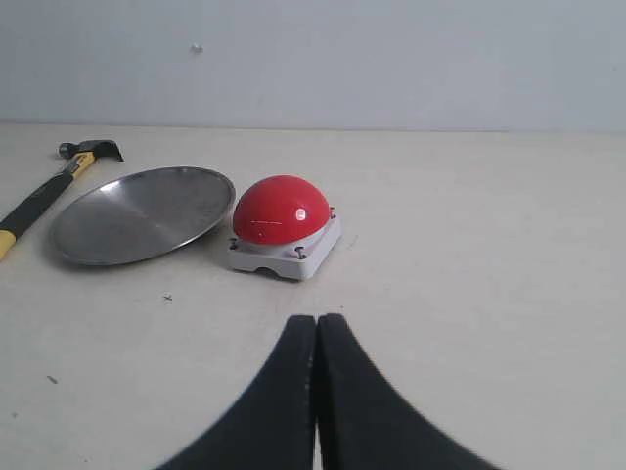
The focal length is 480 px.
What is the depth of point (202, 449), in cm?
6.5
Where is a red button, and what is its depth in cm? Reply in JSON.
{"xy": [284, 210], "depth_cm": 42.5}
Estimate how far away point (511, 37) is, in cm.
59.3
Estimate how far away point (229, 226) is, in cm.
53.1
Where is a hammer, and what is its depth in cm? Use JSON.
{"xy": [81, 154], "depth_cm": 74.1}
